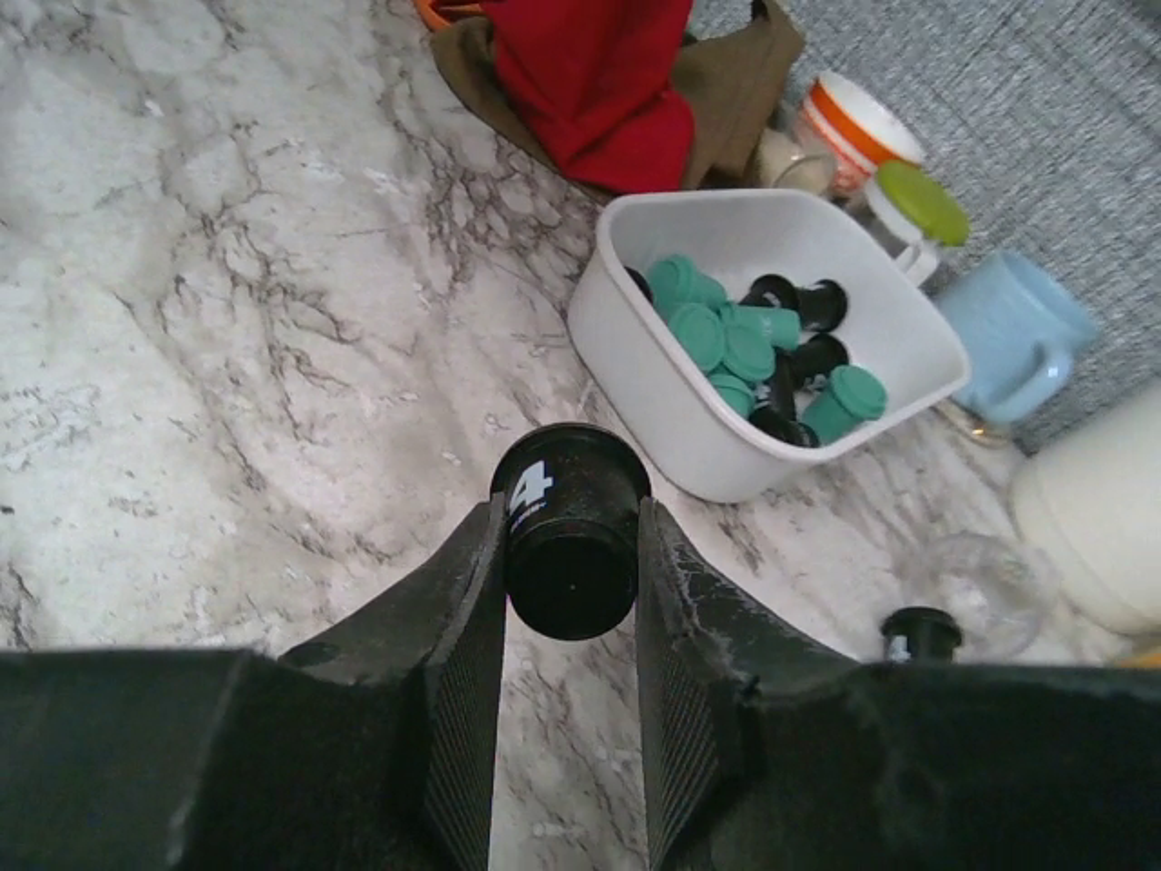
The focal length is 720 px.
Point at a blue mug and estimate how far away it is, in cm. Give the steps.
Pixel: (1022, 327)
Endpoints: (950, 284), (1057, 391)
Apparent span = √((1057 − 950)² + (391 − 284)²) = 151 px
Real span ≈ 10.8 cm
Depth = focal length × real span / apparent span = 720 × 10.8 / 151 = 51.5 cm
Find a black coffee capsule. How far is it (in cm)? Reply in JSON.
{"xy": [574, 485], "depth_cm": 14.2}
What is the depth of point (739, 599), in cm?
9.4
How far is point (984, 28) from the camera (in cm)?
58.0
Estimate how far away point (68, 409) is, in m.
0.238
